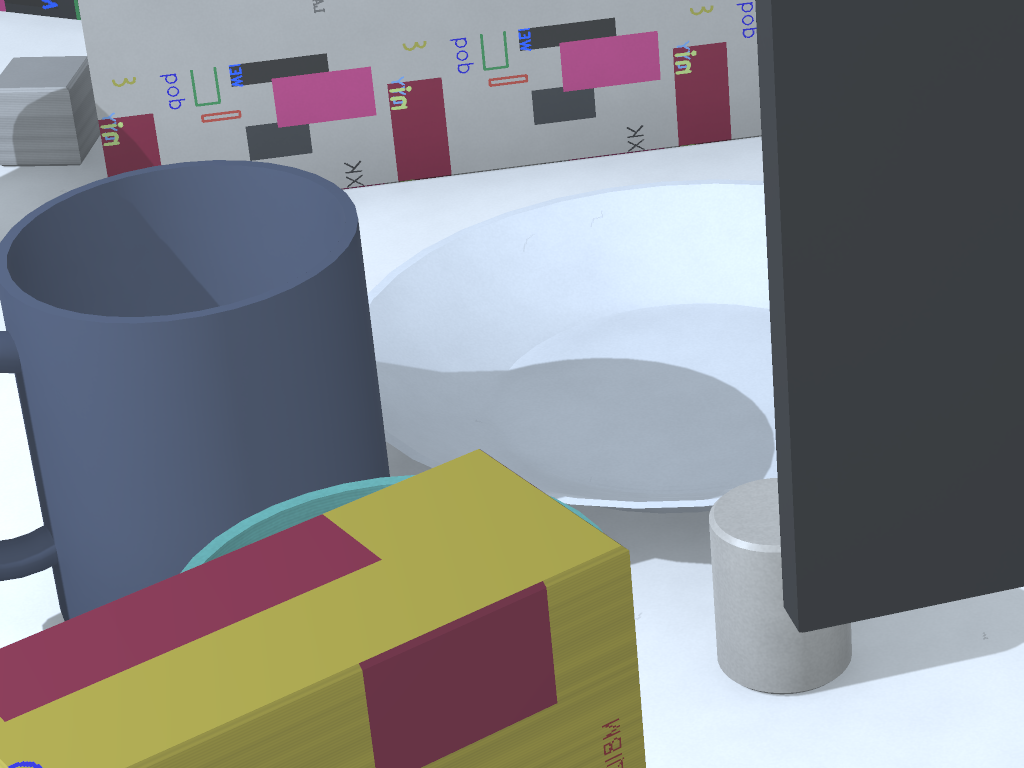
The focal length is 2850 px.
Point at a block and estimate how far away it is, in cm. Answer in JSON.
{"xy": [47, 112], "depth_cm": 95.5}
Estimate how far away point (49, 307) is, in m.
0.66
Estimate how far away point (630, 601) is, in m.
0.42
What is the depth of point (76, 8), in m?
1.08
